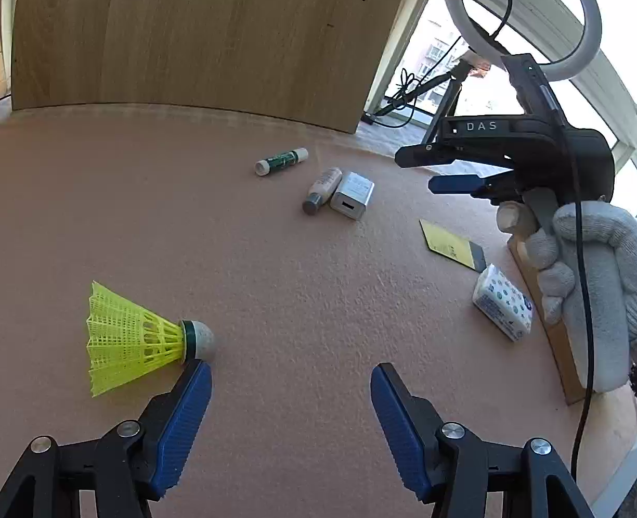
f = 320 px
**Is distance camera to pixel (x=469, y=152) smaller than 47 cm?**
Yep

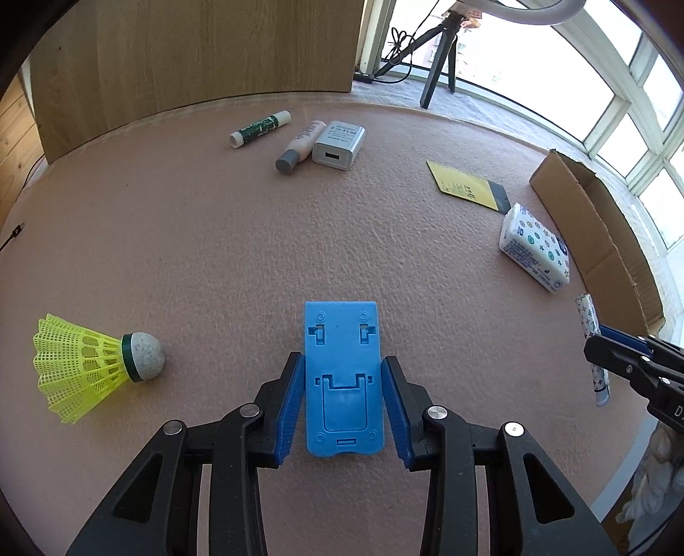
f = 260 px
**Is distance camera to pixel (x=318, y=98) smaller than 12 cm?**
Nope

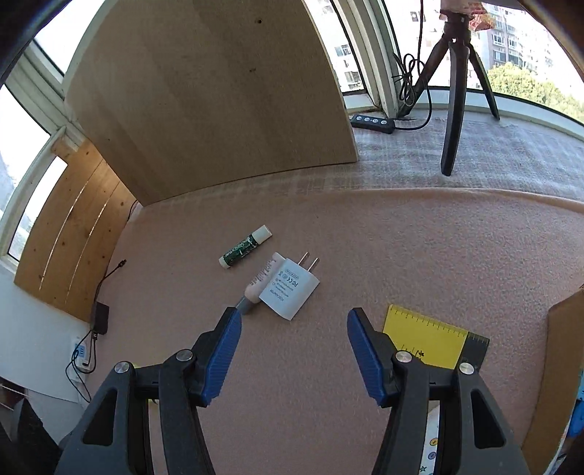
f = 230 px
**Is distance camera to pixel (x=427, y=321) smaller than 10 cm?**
Nope

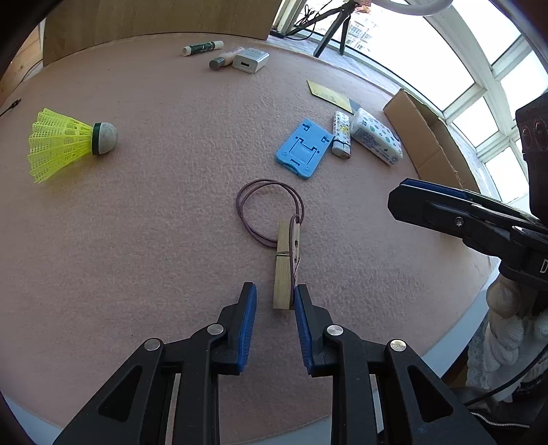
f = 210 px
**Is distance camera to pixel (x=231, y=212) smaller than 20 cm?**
Yep

